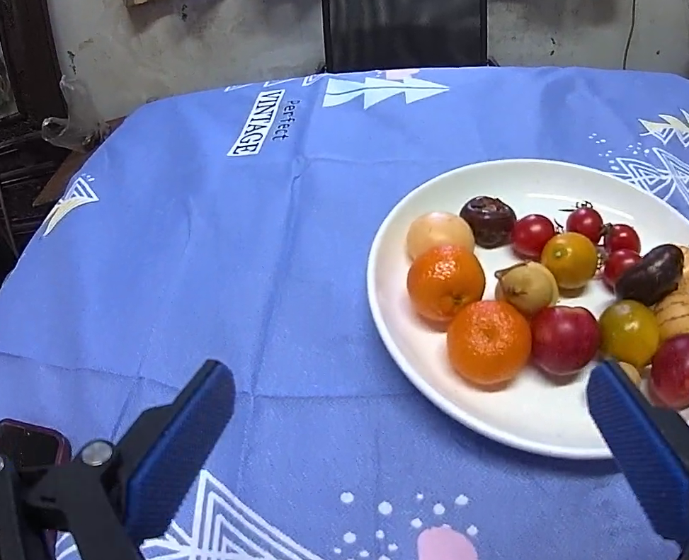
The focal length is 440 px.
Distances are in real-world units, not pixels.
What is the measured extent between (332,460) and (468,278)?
0.123 meters

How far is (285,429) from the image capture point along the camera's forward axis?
22.9cm

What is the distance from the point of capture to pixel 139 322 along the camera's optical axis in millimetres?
286

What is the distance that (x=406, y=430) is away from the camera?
22.0 centimetres

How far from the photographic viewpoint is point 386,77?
528mm

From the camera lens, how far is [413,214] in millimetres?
300

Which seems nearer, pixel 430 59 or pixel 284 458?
pixel 284 458

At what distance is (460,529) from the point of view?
0.180 m

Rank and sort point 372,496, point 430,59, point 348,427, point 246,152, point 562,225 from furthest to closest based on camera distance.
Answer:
point 430,59, point 246,152, point 562,225, point 348,427, point 372,496

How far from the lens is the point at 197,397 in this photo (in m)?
0.096

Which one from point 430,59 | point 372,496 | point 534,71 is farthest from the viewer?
point 430,59

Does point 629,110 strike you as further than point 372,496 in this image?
Yes

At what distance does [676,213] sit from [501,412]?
0.706 ft

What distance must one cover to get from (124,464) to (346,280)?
235mm

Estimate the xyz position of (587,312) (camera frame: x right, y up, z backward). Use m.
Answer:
(0.129, -0.020, -0.207)

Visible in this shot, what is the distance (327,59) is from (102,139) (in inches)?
29.49

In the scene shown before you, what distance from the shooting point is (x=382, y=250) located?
27.2cm

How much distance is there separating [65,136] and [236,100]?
861 mm

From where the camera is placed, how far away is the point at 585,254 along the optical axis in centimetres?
24.1

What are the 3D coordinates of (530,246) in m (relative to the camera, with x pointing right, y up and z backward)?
(0.124, 0.022, -0.272)

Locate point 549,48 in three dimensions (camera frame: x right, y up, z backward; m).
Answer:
(0.646, 0.744, -1.142)

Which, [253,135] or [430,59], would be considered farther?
[430,59]

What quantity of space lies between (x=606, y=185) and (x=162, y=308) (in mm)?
356
